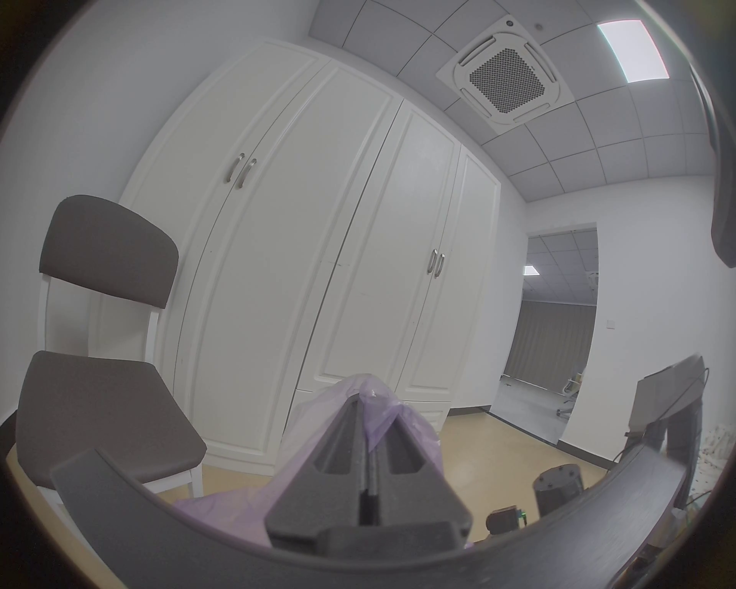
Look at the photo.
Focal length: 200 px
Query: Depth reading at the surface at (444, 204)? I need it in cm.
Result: 82.2 cm
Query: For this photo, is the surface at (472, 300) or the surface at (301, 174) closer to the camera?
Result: The surface at (301, 174)
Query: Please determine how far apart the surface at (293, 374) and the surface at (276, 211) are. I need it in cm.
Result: 51.9 cm
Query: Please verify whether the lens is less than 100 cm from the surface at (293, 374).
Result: Yes
